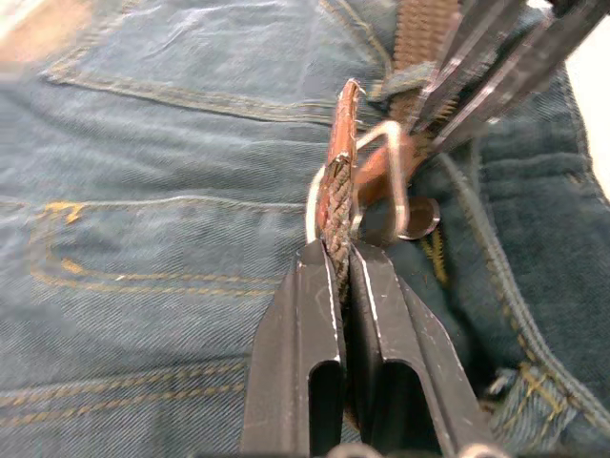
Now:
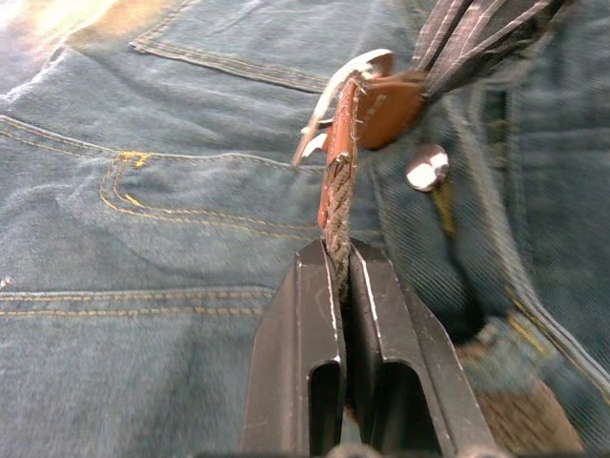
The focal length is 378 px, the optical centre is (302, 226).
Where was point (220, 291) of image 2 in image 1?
[191, 369]
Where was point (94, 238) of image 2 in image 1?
[22, 319]
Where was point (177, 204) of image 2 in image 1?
[128, 267]
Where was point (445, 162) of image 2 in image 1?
moved
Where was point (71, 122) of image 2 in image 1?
out of view
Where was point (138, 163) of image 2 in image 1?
[71, 217]
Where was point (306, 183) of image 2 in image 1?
[278, 226]
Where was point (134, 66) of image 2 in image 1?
[50, 99]
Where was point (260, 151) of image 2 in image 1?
[215, 189]
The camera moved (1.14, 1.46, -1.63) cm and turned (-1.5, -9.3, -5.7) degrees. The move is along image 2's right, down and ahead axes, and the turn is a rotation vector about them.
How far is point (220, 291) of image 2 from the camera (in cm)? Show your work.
In image 1: (191, 369)
Lens distortion: small
Corrected for the turn = (191, 369) rotated by (1.5, 9.3, 5.7) degrees = (243, 345)
Shift in y = 345 - 291 = 54 px
Pixels from centre = 345 - 226 = 119 px
Depth = (focal length * move down - pixels from centre * move ahead) / shift = (378 * 1.46 - 119 * (-1.63)) / 54 = (551.88 - (-193.97)) / 54 = 745.85 / 54 = 13.8 cm
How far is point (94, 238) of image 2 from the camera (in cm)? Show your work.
In image 1: (22, 319)
Lens distortion: small
Corrected for the turn = (22, 319) rotated by (1.5, 9.3, 5.7) degrees = (102, 278)
Shift in y = 278 - 238 = 40 px
Pixels from centre = 278 - 226 = 52 px
Depth = (focal length * move down - pixels from centre * move ahead) / shift = (378 * 1.46 - 52 * (-1.63)) / 40 = (551.88 - (-84.76)) / 40 = 636.64 / 40 = 15.9 cm
